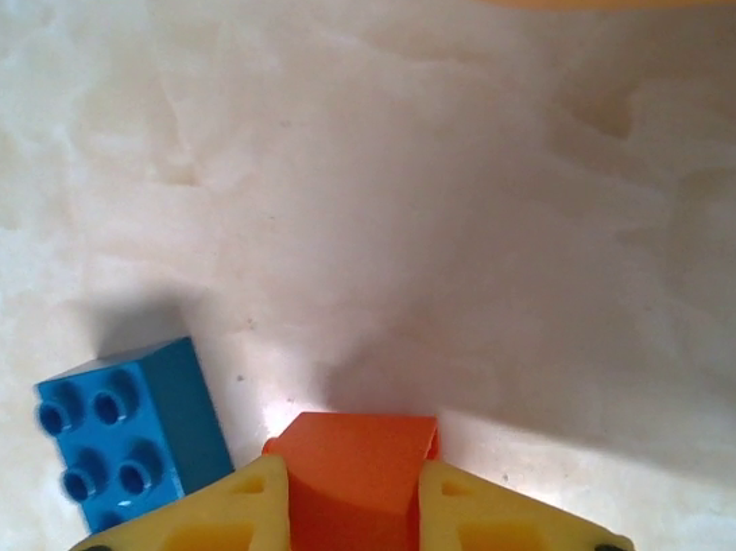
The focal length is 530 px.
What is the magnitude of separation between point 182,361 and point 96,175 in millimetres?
50

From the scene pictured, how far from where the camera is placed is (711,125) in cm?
9.0

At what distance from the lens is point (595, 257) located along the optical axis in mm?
98

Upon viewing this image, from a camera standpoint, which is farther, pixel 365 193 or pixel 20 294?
pixel 20 294

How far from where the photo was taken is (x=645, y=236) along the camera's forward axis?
0.10 m

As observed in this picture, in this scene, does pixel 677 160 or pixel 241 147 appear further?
pixel 241 147

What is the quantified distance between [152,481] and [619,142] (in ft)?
0.37

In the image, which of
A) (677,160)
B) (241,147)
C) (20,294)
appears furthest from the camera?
(20,294)

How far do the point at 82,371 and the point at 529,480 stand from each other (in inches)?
3.93

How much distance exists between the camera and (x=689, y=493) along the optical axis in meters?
0.10

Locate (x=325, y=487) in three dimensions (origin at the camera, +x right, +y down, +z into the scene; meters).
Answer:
(-0.007, 0.034, 0.084)

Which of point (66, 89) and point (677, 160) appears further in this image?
point (66, 89)

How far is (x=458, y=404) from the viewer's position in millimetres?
110

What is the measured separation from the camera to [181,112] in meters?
0.12

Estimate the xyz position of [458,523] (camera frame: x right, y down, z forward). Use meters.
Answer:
(0.012, 0.033, 0.069)

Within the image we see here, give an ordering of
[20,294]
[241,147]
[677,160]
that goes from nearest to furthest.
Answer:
1. [677,160]
2. [241,147]
3. [20,294]

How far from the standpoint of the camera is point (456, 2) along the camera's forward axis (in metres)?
0.10

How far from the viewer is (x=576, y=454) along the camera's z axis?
0.10 metres

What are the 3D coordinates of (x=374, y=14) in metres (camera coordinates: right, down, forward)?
(0.001, -0.050, 0.101)

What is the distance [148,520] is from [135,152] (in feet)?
0.28

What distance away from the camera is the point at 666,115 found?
0.09m

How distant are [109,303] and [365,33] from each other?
0.09 metres

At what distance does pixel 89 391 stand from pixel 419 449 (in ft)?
0.24
